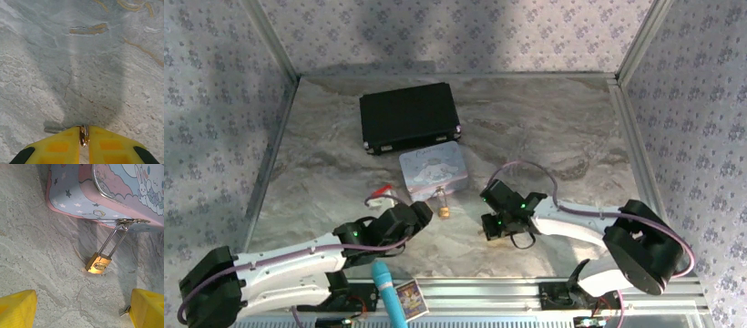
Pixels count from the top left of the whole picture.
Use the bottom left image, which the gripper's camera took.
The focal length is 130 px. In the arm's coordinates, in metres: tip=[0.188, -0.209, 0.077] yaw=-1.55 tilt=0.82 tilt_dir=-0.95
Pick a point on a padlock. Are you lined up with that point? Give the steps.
Padlock: at (98, 264)
Going straight down, the gripper lands at: (42, 278)
Gap right in the image ≈ 0.064 m
Gap up in the image ≈ 0.011 m
Image right, in the arm's axes = (cos(yaw), sin(yaw)) = (cos(-1.55), sin(-1.55)) = (0.021, -1.000)
Image up, in the arm's axes = (-sin(yaw), cos(yaw)) = (1.000, 0.021)
Move = gap right × image right + gap up × image up = 0.064 × (0.021, -1.000) + 0.011 × (1.000, 0.021) = (0.012, -0.064) m
Target = tip + move = (0.188, -0.209) + (0.012, -0.064) = (0.200, -0.273) m
Distance to move = √(0.012² + (-0.064)²) = 0.065 m
Lined up (within 0.02 m)? 0.065 ≥ 0.02, so no
